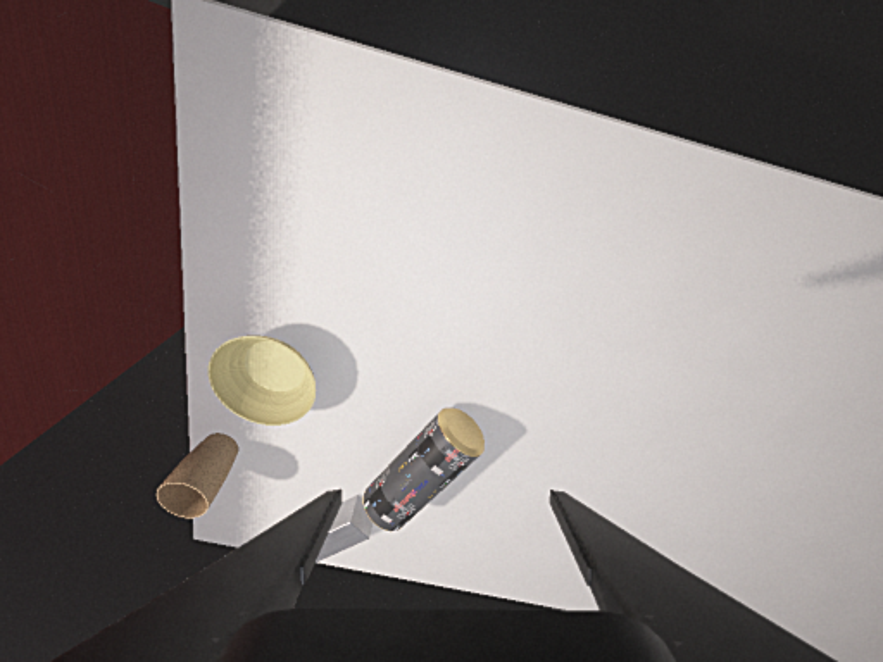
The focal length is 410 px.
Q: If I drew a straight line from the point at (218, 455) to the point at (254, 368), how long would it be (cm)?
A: 9.9
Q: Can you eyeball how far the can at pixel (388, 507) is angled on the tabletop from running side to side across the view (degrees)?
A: 53
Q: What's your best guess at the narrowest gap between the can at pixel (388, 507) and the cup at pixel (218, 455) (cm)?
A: 13.3
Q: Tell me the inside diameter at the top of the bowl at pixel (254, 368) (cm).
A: 8.8
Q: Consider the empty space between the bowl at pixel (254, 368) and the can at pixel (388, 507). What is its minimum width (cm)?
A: 9.5
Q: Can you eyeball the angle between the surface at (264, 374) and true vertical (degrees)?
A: 89
